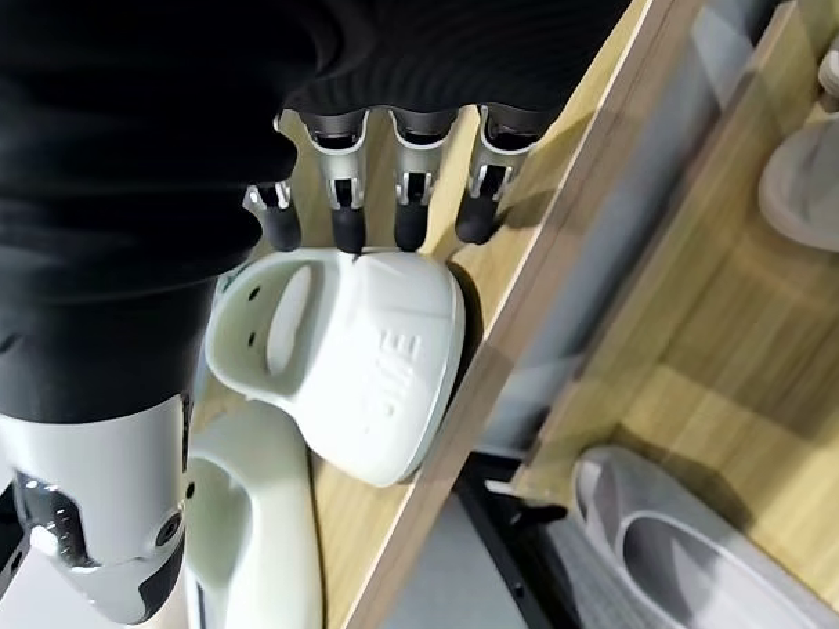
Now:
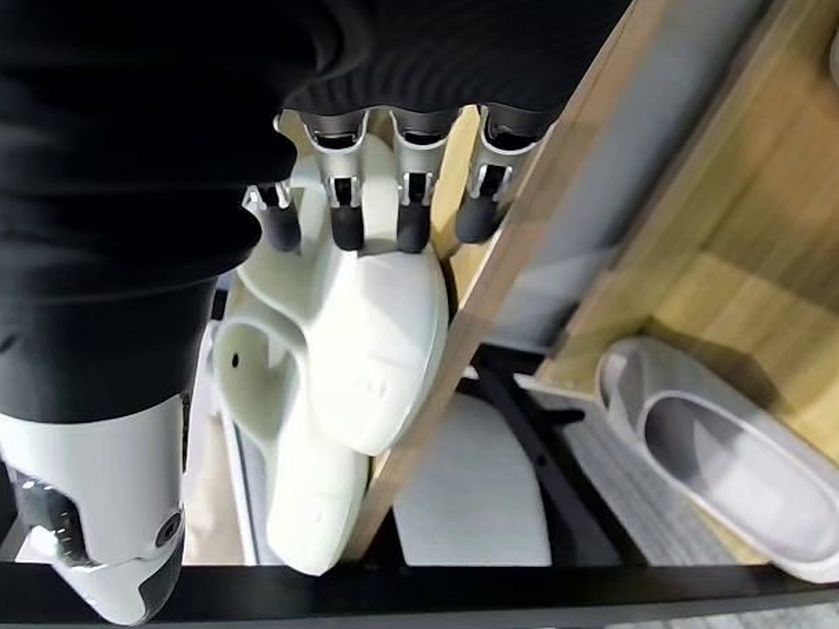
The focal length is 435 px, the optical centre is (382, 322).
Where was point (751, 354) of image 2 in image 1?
[719, 470]
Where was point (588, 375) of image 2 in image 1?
[563, 483]
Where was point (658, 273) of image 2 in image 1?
[622, 383]
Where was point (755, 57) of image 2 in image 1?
[691, 194]
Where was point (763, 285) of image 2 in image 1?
[721, 401]
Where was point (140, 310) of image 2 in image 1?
on the gripper
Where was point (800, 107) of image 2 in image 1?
[737, 236]
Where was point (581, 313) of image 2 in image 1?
[552, 419]
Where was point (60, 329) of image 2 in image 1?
on the gripper
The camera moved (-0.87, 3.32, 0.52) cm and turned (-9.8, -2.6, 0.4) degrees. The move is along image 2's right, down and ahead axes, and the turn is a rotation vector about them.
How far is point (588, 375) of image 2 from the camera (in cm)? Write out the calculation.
Match in image 1: (563, 483)
Lens distortion: small
With the camera's turn undone = (563, 483) rotated by (9.8, 2.6, -0.4) degrees = (578, 404)
Disparity in y = 404 − 375 = 29 px
Pixels from centre = 404 − 322 = 82 px
Depth = (focal length × move down − pixels from centre × move ahead) ÷ disparity = (435 × 3.32 − 82 × 0.52) ÷ 29 = (1444.2 − 42.64) ÷ 29 = 1401.56 ÷ 29 = 48.3 cm
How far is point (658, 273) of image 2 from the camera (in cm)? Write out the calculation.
Match in image 1: (622, 383)
Lens distortion: small
With the camera's turn undone = (622, 383) rotated by (9.8, 2.6, -0.4) degrees = (646, 307)
Disparity in y = 307 − 273 = 34 px
Pixels from centre = 307 − 322 = -15 px
Depth = (focal length × move down − pixels from centre × move ahead) ÷ disparity = (435 × 3.32 − (-15) × 0.52) ÷ 34 = (1444.2 − (-7.8)) ÷ 34 = 1452 ÷ 34 = 42.7 cm
